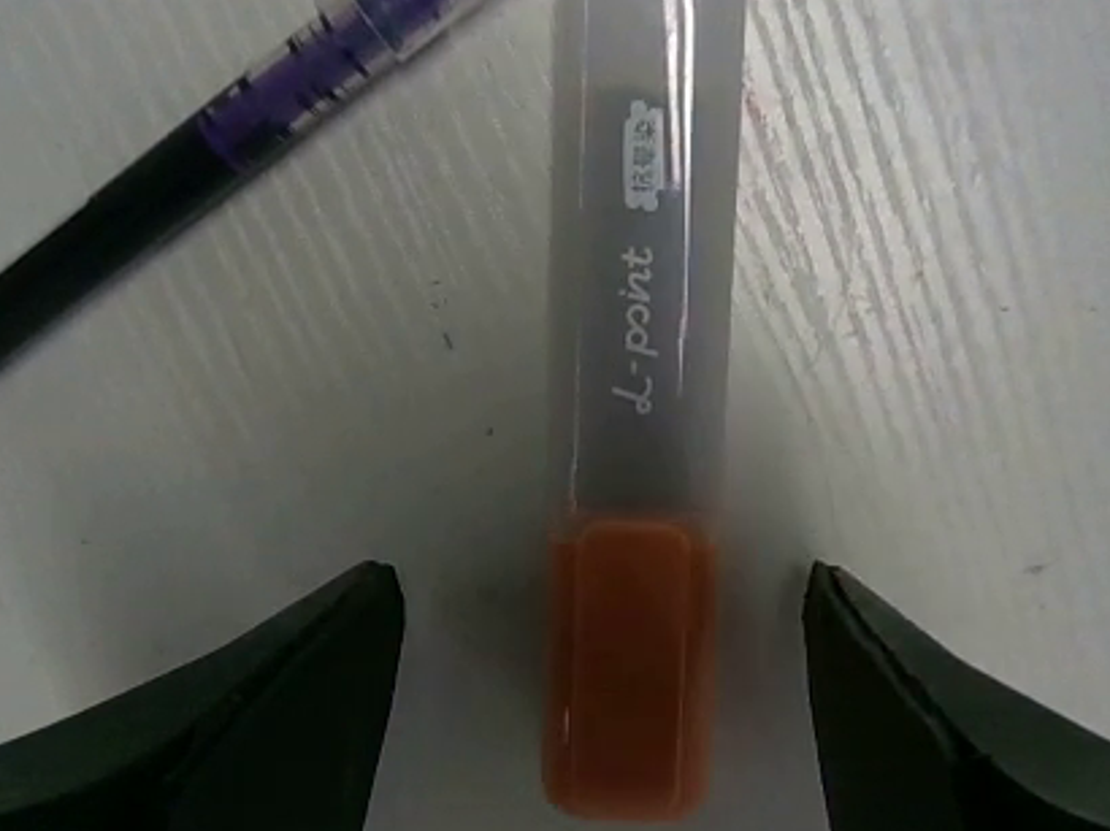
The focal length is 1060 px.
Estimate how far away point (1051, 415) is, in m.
0.150
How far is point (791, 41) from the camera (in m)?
0.141
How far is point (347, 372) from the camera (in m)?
0.149
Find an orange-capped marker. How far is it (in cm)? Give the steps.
Pixel: (653, 4)
Endpoints: (552, 371), (723, 379)
Size in pixels = sqrt((723 - 552)**2 + (379 - 371)**2) = 171 px
Physical size ~ 2.3 cm
Distance = focal length * physical size / size in pixels = 1060 * 2.3 / 171 = 14.3 cm
